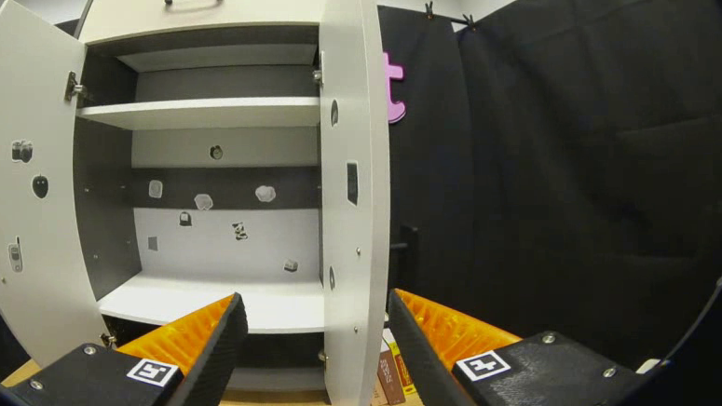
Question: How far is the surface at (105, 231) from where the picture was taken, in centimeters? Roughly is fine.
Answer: roughly 46cm

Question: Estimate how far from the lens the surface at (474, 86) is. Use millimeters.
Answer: roughly 1062mm

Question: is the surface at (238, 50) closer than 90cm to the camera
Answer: yep

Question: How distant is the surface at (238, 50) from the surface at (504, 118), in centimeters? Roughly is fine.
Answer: roughly 90cm

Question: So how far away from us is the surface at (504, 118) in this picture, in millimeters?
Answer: roughly 953mm

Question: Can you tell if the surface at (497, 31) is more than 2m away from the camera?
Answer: nope

